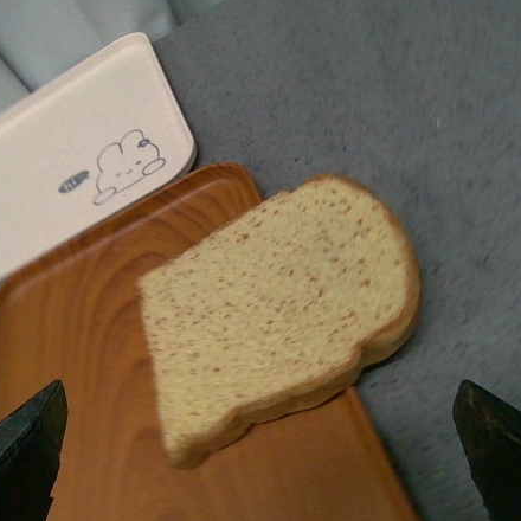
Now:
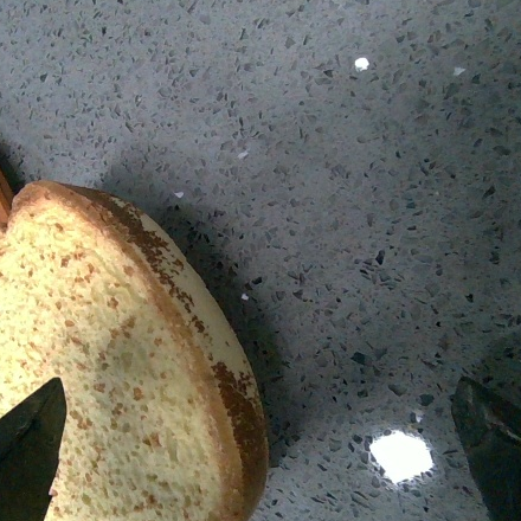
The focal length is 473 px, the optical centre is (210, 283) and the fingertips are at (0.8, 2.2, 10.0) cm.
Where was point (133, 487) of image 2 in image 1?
[340, 308]
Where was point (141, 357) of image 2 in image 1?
[369, 244]
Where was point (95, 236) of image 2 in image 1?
[358, 194]
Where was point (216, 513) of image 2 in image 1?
[396, 313]
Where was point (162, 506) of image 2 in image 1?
[359, 315]
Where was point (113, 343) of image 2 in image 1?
[352, 239]
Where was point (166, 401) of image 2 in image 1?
[380, 264]
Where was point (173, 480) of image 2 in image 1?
[372, 300]
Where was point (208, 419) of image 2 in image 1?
[406, 268]
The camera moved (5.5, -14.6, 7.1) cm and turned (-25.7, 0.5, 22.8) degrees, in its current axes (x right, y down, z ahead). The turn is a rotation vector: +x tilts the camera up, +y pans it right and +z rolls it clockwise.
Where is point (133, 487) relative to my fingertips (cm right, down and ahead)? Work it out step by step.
Match in image 1: (340, 308)
Lens distortion: small
Corrected for the turn = (340, 308) rotated by (25.7, -0.5, -22.8) degrees = (304, 31)
Disparity in y = 31 - 487 = -456 px
Pixels from centre = 31 - 283 = -252 px
Depth = (focal length * move down - pixels from centre * move ahead) / disparity = (473 * (-14.6) - (-252) * 7.1) / (-456) = (-6905.8 - (-1789.2)) / (-456) = -5116.6 / (-456) = 11.2 cm
Right of the camera = (x - centre x) * depth / focal length = (133 - 210) * 11.2 / 473 = -1.8 cm
Down from the camera = (y - centre y) * depth / focal length = (487 - 283) * 11.2 / 473 = 4.8 cm
From the fingertips = (right, down, depth) - fingertips = (-1.8, 4.8, 11.2) - (0.8, 2.2, 10.0) = (-2.6, 2.6, 1.2) cm
If I closed now, would that point be between the fingertips? no
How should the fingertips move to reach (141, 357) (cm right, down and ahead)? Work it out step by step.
Match in image 1: (369, 244)
Lens distortion: small
Corrected for the turn = (369, 244) rotated by (25.7, -0.5, -22.8) degrees = (314, -63)
Disparity in y = -63 - 357 = -420 px
Pixels from centre = -63 - 283 = -346 px
Depth = (focal length * move down - pixels from centre * move ahead) / disparity = (473 * (-14.6) - (-346) * 7.1) / (-420) = (-6905.8 - (-2456.6)) / (-420) = -4449.2 / (-420) = 10.6 cm
Right of the camera = (x - centre x) * depth / focal length = (141 - 210) * 10.6 / 473 = -1.5 cm
Down from the camera = (y - centre y) * depth / focal length = (357 - 283) * 10.6 / 473 = 1.7 cm
From the fingertips = (right, down, depth) - fingertips = (-1.5, 1.7, 10.6) - (0.8, 2.2, 10.0) = (-2.3, -0.5, 0.6) cm
If I closed now, would that point be between the fingertips? maybe
